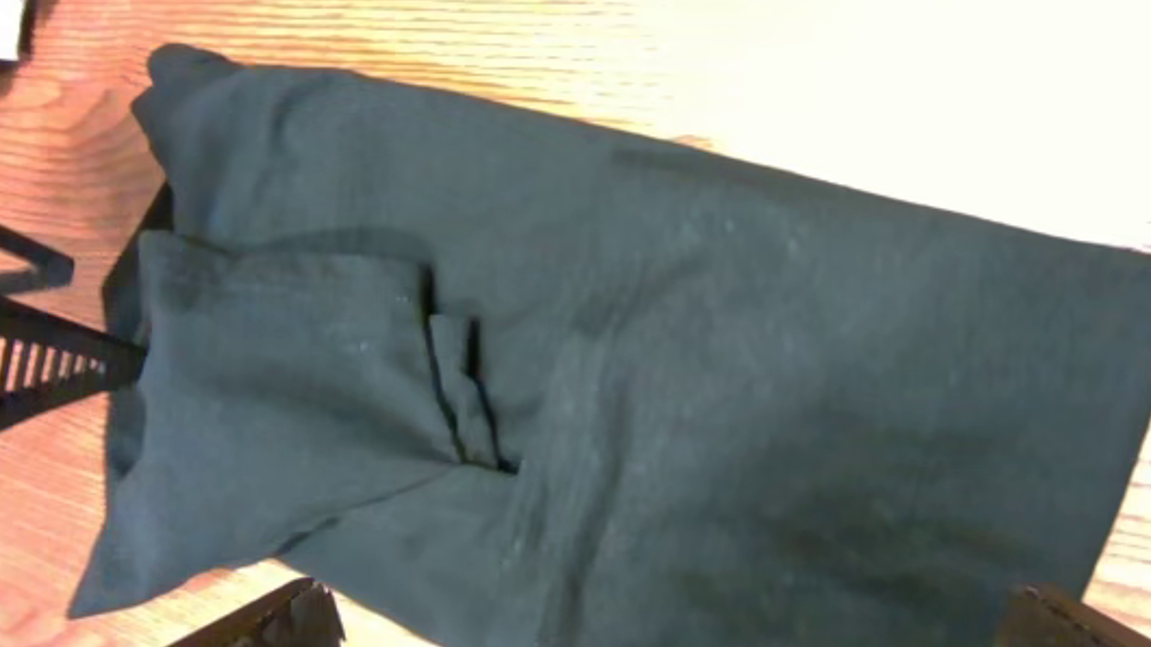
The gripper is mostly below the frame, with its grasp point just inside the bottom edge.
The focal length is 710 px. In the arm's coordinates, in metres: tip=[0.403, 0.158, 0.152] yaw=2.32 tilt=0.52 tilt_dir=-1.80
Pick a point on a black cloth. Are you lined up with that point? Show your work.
Black cloth: at (787, 396)
Going straight down, the gripper lands at: (808, 461)
Offset right in the picture: about -0.008 m
Offset up in the picture: about 0.022 m
Picture right, in the arm's axes = (cos(yaw), sin(yaw)) = (cos(2.32), sin(2.32)) = (-0.681, 0.732)
Picture up, in the arm's axes = (-sin(yaw), cos(yaw)) = (-0.732, -0.681)
Move = offset right * picture right + offset up * picture up = -0.008 * (-0.681, 0.732) + 0.022 * (-0.732, -0.681) = (-0.011, -0.021) m
Goal = tip + move = (0.403, 0.158) + (-0.011, -0.021) = (0.392, 0.137) m
Distance to move = sqrt((-0.011)^2 + (-0.021)^2) = 0.024 m
Lined up (within 0.02 m)? 0.024 >= 0.02, so no
